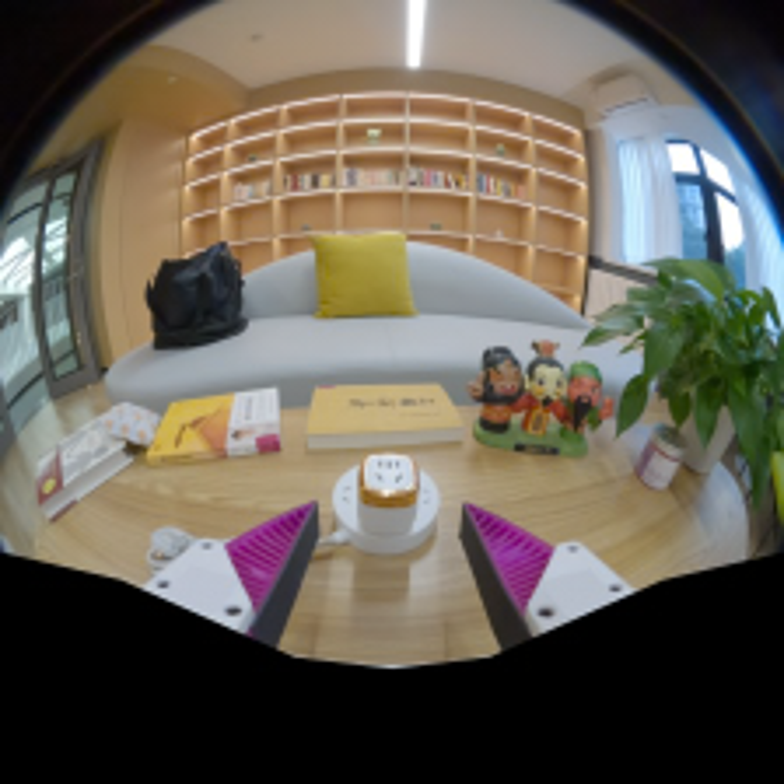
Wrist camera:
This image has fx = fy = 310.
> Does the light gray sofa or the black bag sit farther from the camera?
The light gray sofa.
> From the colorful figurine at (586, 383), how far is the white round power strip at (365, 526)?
12.7 inches.
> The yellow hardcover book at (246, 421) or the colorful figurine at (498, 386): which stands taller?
The colorful figurine.
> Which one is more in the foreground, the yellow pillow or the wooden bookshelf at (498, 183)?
The yellow pillow.
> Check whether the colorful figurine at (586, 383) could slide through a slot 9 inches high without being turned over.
Yes.
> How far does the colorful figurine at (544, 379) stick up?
4.8 inches.
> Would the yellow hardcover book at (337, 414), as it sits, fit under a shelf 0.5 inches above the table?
No.
